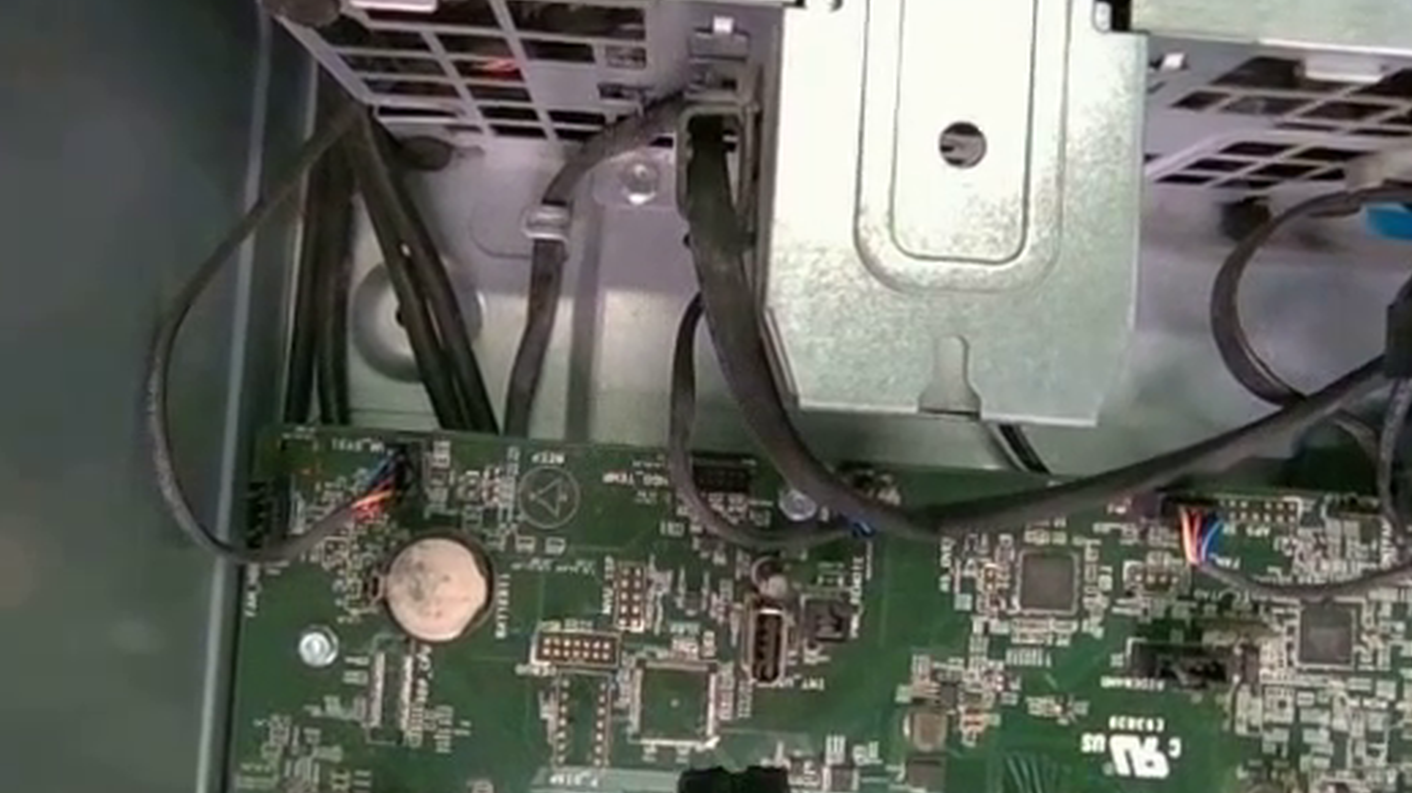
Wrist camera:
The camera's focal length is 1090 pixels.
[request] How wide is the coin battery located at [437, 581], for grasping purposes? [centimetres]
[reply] approximately 2.3 centimetres
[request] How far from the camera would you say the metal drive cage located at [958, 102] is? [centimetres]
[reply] approximately 14.1 centimetres
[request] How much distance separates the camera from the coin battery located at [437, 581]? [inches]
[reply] approximately 8.4 inches
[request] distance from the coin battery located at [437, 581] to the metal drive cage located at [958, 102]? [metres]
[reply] approximately 0.134 metres
